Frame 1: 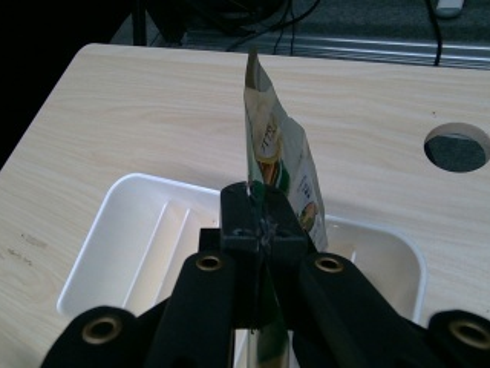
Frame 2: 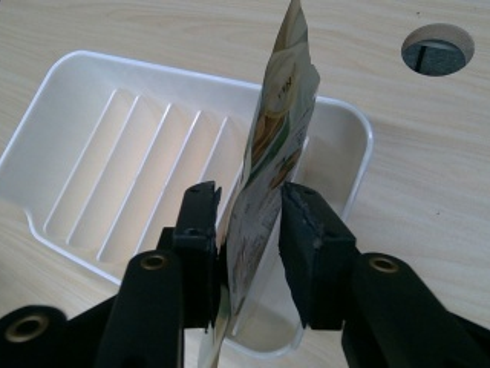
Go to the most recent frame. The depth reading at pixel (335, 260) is 74 millimetres.
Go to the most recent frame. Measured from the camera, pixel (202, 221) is 78 millimetres away.
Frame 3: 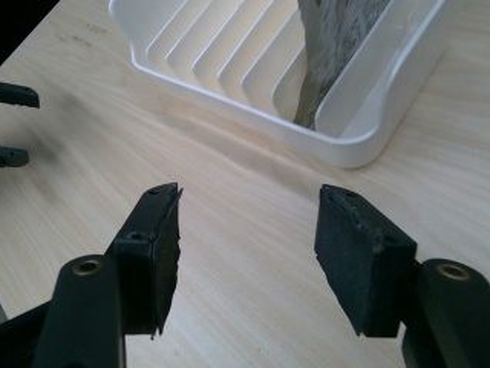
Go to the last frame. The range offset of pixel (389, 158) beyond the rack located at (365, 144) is 38 millimetres.
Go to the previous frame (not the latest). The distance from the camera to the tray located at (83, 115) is 259 millimetres.
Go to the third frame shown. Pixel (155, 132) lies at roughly 312 millimetres from the camera.
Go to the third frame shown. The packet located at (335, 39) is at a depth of 171 millimetres.
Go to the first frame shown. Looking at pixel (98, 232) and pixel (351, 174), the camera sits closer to pixel (98, 232).
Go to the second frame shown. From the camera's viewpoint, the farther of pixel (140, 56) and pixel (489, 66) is pixel (140, 56).
